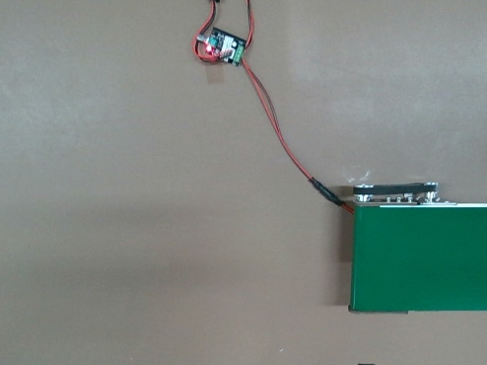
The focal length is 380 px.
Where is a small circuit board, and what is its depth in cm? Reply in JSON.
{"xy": [226, 45], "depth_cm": 51.1}
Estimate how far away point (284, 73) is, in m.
0.528
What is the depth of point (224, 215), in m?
0.574
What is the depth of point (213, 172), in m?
0.560
